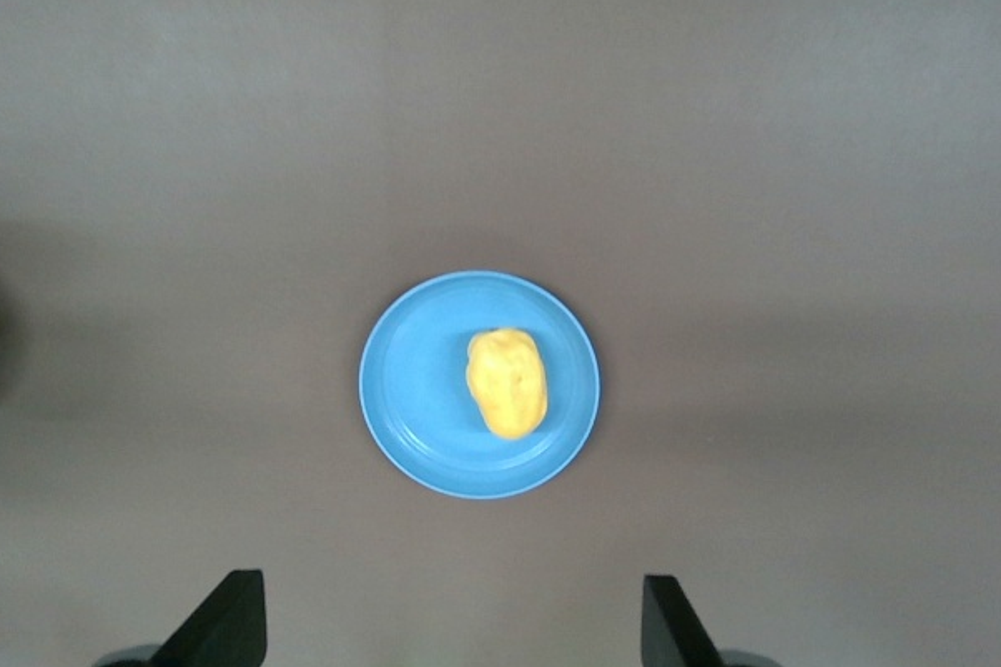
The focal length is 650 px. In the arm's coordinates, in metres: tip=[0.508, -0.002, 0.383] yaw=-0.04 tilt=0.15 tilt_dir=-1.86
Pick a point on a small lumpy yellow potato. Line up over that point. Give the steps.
Small lumpy yellow potato: pixel (506, 370)
Spot straight below the gripper: (500, 311)
Offset right in the picture ≈ 0.005 m
Offset up in the picture ≈ -0.037 m
Picture right, in the arm's axes = (cos(yaw), sin(yaw)) = (cos(-0.04), sin(-0.04)) = (0.999, -0.040)
Picture up, in the arm's axes = (-sin(yaw), cos(yaw)) = (0.040, 0.999)
Move = offset right × picture right + offset up × picture up = 0.005 × (0.999, -0.040) + (-0.037) × (0.040, 0.999) = (0.004, -0.037) m
New position = tip + move = (0.508, -0.002) + (0.004, -0.037) = (0.512, -0.039) m
Distance to move = √(0.004² + (-0.037)²) = 0.037 m
Lined up to begin with (within 0.02 m)? 0.037 ≥ 0.02, so no
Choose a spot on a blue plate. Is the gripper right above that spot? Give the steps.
Blue plate: pixel (421, 411)
Spot straight below the gripper: (500, 311)
Offset right in the picture ≈ -0.068 m
Offset up in the picture ≈ -0.088 m
Picture right, in the arm's axes = (cos(yaw), sin(yaw)) = (cos(-0.04), sin(-0.04)) = (0.999, -0.040)
Picture up, in the arm's axes = (-sin(yaw), cos(yaw)) = (0.040, 0.999)
Move = offset right × picture right + offset up × picture up = -0.068 × (0.999, -0.040) + (-0.088) × (0.040, 0.999) = (-0.071, -0.085) m
New position = tip + move = (0.508, -0.002) + (-0.071, -0.085) = (0.437, -0.087) m
Distance to move = √((-0.071)² + (-0.085)²) = 0.111 m
Lined up (within 0.02 m)? 0.111 ≥ 0.02, so no
